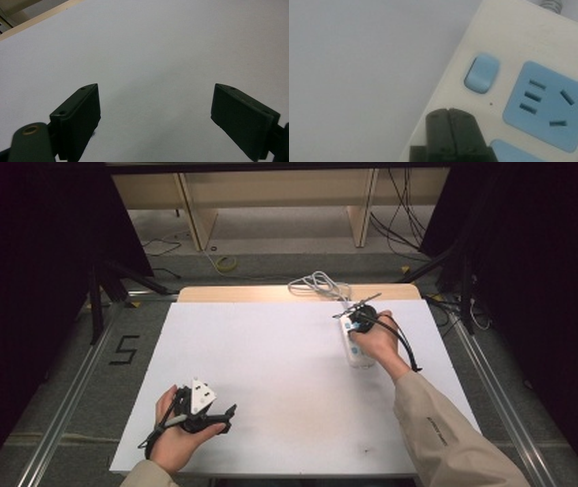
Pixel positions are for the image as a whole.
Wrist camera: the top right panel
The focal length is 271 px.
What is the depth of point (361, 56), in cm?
16.0
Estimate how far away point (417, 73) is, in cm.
15.9
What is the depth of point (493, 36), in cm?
13.4
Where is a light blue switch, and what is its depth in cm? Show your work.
Position in the image: (480, 73)
Endpoints: (470, 67), (494, 79)
Apparent size = √((494 - 470)² + (79 - 67)²) = 27 px
True size ≈ 1.3 cm
Depth = focal length × true size / apparent size = 271 × 1.3 / 27 = 13.0 cm
